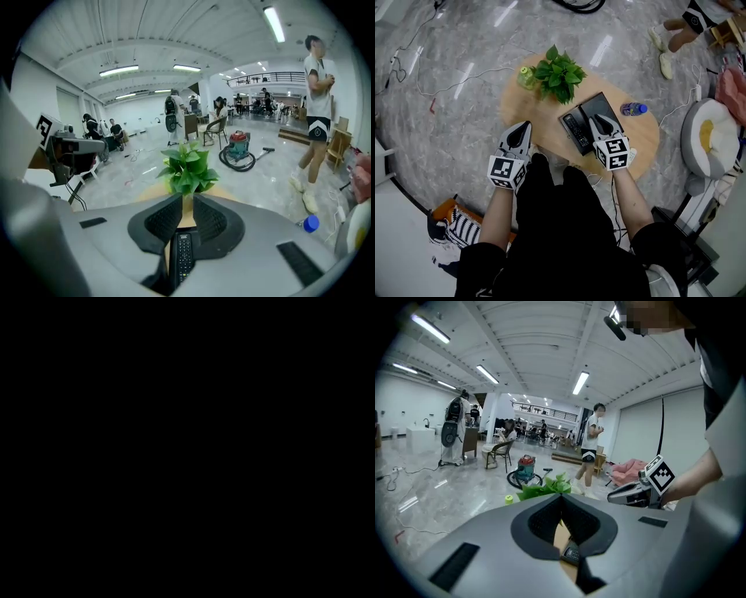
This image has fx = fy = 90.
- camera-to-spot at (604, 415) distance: 3.8 m.
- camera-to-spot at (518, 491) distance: 1.2 m.
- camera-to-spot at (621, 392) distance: 2.3 m.
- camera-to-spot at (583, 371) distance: 1.6 m.
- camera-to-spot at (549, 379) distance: 2.6 m.
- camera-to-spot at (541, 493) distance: 0.3 m.
